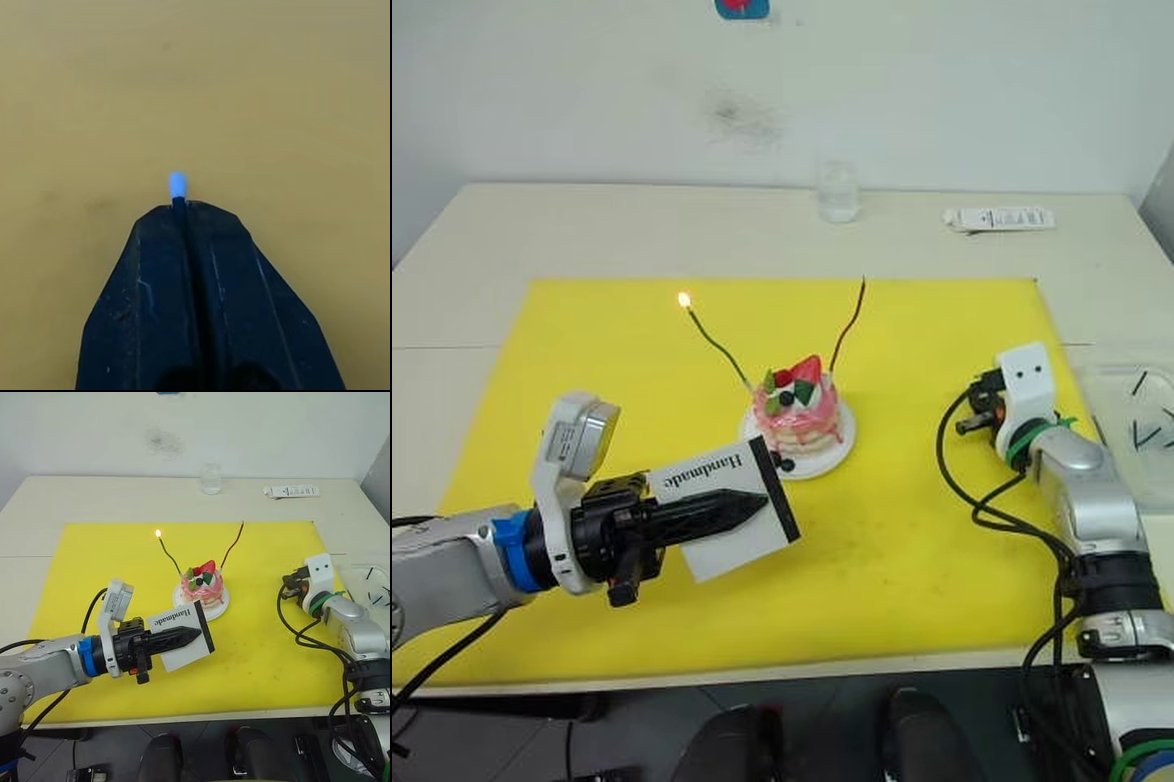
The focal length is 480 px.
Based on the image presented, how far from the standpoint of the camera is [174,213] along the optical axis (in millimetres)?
94

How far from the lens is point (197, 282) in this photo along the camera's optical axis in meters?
0.073

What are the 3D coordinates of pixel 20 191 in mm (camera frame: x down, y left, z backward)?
(-1, 40, -105)

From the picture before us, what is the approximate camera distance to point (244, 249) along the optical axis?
3.07 inches

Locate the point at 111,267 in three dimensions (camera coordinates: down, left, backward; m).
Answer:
(0.015, 0.017, -0.096)

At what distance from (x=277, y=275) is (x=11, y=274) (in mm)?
52

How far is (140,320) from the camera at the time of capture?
0.211 ft

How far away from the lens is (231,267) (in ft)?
0.241

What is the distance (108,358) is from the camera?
61 millimetres

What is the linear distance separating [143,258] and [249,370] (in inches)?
0.92

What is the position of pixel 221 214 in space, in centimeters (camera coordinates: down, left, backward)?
(0.4, -0.5, -9.2)

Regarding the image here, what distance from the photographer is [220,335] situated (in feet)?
0.210

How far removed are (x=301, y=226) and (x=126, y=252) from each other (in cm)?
4.3

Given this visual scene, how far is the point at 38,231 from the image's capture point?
0.100 m

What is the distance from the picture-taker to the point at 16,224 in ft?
0.329

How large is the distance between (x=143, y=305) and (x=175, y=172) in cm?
5.1

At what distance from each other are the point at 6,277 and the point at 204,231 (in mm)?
41
